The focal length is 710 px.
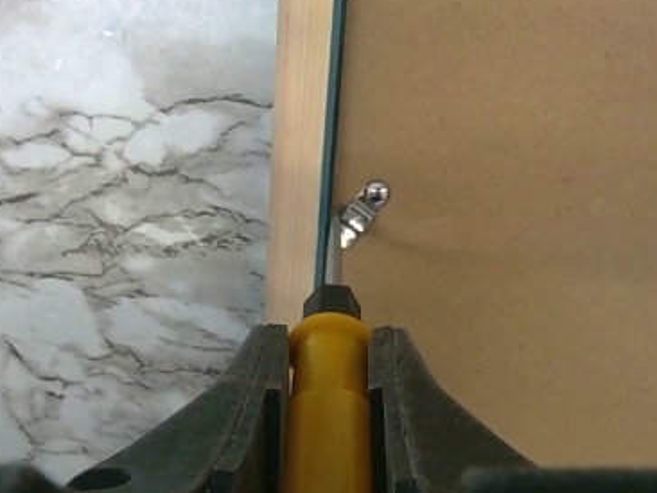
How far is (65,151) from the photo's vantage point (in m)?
0.230

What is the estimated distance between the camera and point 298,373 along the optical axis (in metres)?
0.118

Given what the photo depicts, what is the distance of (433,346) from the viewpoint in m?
0.215

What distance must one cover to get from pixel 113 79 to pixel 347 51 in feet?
0.242

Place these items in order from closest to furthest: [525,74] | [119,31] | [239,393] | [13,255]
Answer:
[239,393]
[525,74]
[119,31]
[13,255]

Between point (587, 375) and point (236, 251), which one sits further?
point (236, 251)

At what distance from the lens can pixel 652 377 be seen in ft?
0.665

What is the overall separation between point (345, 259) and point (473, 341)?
1.81 inches

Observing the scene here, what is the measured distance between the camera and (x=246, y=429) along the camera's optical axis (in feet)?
0.290

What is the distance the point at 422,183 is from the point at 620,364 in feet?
0.261

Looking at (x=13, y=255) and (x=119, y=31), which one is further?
(x=13, y=255)

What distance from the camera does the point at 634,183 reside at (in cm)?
19.1

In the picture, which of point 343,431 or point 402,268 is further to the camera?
point 402,268

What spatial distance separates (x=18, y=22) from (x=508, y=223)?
0.526ft

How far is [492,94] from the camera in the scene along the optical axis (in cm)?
19.4

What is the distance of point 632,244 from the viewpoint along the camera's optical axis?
0.194m

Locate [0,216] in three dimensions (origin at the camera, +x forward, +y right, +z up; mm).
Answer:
(243, -110, 10)

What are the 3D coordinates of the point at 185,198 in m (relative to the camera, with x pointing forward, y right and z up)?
(0.226, -0.045, 0.015)

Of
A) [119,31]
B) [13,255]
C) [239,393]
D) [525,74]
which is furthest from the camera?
[13,255]

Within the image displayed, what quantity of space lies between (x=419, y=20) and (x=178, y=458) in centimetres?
14.8

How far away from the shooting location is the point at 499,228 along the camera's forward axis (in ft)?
0.663

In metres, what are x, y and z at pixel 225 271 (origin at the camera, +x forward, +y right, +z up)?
(0.231, -0.033, -0.008)

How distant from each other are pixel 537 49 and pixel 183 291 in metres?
0.134
